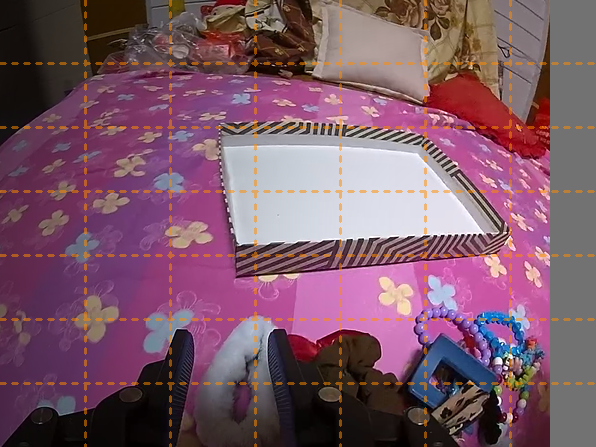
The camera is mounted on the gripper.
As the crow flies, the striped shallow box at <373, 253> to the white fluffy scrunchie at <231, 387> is 16.7 cm.
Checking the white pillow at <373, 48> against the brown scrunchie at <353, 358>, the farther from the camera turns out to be the white pillow.
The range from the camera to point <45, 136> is 45.2 cm.
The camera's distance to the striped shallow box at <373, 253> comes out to 25.1 cm.
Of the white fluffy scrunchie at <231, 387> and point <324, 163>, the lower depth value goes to the white fluffy scrunchie at <231, 387>.
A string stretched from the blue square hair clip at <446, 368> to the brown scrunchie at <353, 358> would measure 9.1 cm.
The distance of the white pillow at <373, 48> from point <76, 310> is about 106.2 cm.
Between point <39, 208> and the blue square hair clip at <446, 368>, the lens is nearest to the blue square hair clip at <446, 368>.
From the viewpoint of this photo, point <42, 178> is 33.8 cm away.
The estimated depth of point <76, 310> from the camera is 19.9 cm.
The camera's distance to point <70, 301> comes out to 20.4 cm.
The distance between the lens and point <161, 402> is 6.8 cm.
